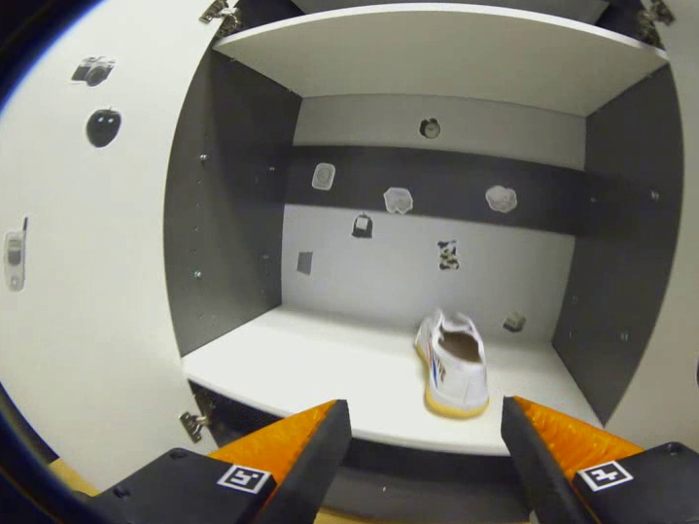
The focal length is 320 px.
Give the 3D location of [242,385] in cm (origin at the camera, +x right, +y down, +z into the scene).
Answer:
(-12.8, 15.3, 31.1)

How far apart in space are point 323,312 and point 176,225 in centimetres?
31.3

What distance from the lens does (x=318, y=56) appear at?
32.8 cm

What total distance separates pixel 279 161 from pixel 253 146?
0.255ft

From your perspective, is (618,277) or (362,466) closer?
(618,277)

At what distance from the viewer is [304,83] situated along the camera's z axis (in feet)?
1.389

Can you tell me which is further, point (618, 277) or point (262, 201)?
point (262, 201)

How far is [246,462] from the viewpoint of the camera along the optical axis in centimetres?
8.4

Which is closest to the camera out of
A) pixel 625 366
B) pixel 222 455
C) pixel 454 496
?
pixel 222 455

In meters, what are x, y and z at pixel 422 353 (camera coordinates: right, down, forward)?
(0.091, 0.135, 0.380)

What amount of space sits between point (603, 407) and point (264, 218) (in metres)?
0.541

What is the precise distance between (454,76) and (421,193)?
211mm

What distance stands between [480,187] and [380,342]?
30.3 cm

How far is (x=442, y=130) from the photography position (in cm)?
42.8

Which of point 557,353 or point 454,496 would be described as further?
point 557,353

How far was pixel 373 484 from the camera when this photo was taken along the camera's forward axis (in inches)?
13.45

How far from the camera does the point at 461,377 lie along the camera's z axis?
253 mm

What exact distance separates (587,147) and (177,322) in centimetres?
63.2

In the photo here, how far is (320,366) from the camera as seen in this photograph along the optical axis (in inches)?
14.39

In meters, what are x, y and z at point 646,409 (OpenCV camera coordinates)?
(0.209, 0.130, 0.122)

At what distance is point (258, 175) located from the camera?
0.454 meters

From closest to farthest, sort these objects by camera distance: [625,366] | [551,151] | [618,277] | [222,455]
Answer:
[222,455]
[625,366]
[618,277]
[551,151]

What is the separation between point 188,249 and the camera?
0.345 metres
